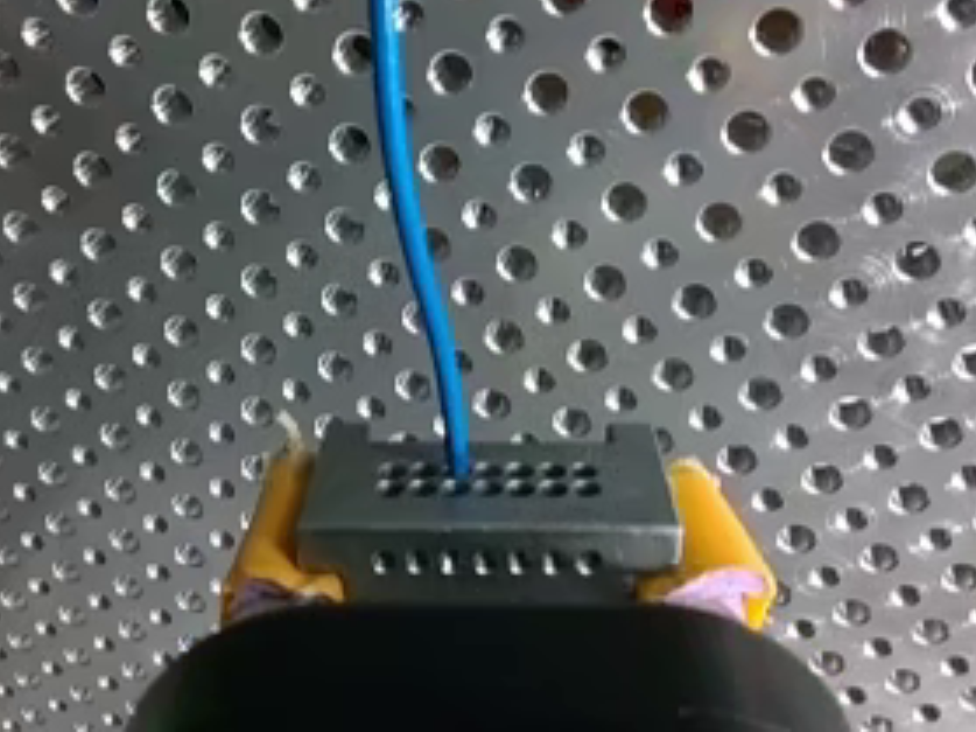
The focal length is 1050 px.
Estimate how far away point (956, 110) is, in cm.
19.9
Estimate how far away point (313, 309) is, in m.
0.254
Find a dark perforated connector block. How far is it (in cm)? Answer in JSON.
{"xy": [536, 530], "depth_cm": 11.1}
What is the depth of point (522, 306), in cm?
24.1
